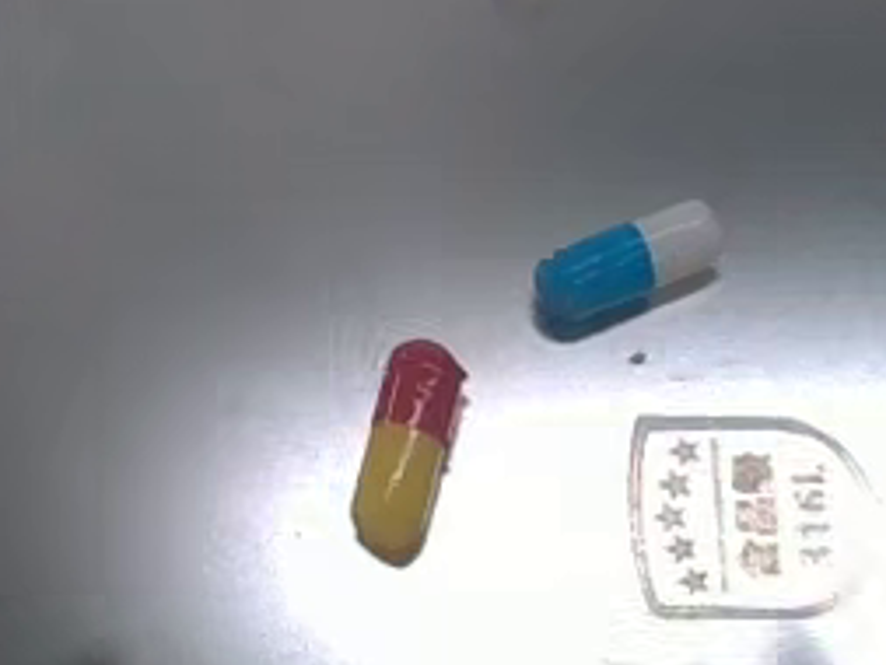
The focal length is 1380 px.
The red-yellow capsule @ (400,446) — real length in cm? 2.2 cm
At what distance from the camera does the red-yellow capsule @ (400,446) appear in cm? 13.3 cm
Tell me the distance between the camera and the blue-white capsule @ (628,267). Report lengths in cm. 13.4 cm
